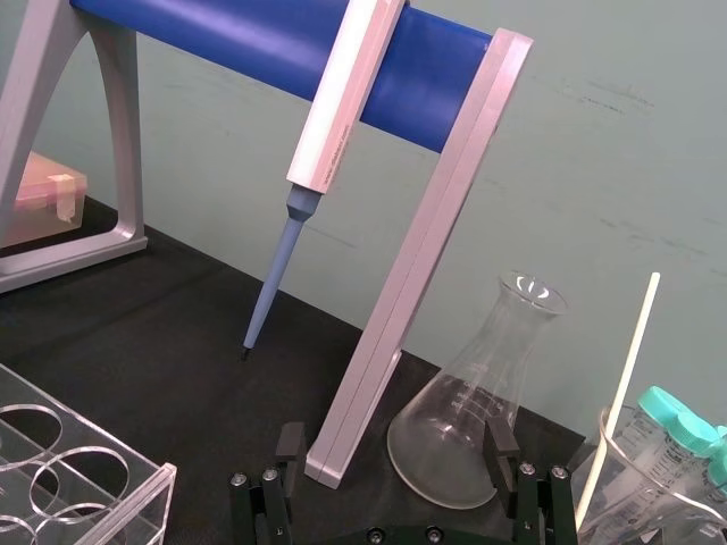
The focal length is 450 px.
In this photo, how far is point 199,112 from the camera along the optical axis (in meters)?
0.73

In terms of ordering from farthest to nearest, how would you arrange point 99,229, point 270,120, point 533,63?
point 270,120, point 533,63, point 99,229

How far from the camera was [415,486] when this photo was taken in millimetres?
291

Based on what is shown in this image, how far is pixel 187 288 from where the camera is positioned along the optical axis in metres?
0.42

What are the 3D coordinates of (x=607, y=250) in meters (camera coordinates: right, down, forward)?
(0.316, -0.039, 0.587)

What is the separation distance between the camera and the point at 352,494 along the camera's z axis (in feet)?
0.91

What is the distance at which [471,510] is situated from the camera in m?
0.30

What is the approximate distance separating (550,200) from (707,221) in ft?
0.60

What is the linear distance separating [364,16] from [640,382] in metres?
0.62

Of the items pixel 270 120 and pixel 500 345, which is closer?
pixel 500 345

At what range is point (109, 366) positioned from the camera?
0.31 meters

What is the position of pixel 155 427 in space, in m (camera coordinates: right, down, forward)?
(-0.132, 0.092, 0.276)

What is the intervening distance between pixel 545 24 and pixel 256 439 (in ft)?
1.84

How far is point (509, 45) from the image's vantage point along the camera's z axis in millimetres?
222

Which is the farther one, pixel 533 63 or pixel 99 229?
pixel 533 63

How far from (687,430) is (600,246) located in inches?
15.69

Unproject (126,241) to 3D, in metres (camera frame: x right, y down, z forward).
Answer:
(-0.231, -0.037, 0.426)

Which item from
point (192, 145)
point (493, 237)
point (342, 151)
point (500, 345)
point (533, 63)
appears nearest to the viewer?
point (342, 151)

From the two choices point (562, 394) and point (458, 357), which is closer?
point (458, 357)

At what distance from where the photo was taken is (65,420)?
19.1cm

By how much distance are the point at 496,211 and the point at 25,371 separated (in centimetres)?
54.0

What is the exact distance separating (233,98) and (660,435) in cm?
69.9

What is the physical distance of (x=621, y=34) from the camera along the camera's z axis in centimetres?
51.5
